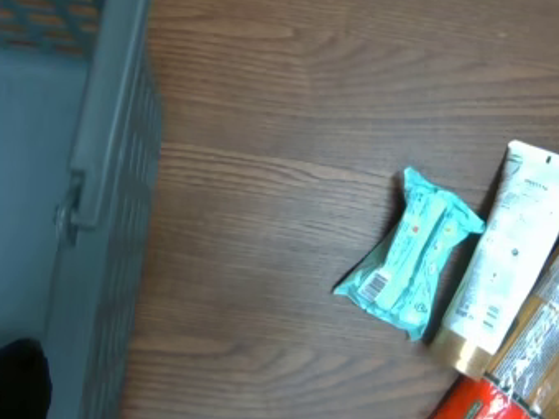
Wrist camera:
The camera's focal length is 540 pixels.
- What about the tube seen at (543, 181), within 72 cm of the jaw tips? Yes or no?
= Yes
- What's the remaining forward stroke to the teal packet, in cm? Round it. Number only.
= 29
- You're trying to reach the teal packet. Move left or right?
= right
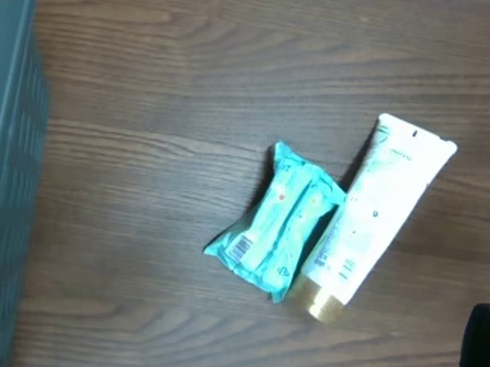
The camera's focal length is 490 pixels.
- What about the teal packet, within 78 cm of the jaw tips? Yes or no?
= Yes
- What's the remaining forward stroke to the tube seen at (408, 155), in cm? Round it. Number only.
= 34
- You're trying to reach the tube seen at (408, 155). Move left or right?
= right
